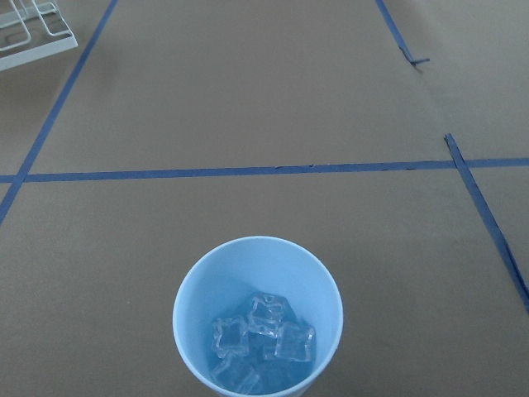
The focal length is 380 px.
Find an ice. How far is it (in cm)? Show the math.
Pixel: (230, 331)
Endpoints: (213, 338), (247, 335)
Span in pixels = √((247 − 213)² + (338 − 335)²) = 34 px
Actual span ≈ 2.0 cm
Depth = focal length × actual span / span in pixels = 380 × 2.0 / 34 = 22.4 cm
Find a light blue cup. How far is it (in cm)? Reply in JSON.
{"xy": [243, 266], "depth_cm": 21.1}
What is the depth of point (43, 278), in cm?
28.5
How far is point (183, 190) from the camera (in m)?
0.337
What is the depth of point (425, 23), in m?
0.521
